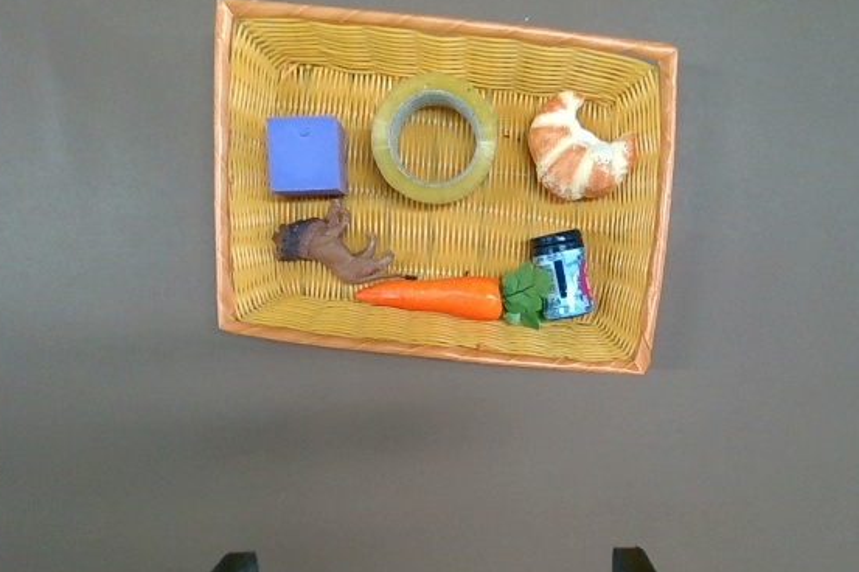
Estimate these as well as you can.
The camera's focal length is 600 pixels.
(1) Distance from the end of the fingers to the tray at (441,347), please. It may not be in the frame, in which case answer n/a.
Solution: 38.5 cm
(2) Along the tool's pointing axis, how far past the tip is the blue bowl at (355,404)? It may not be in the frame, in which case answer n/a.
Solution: n/a
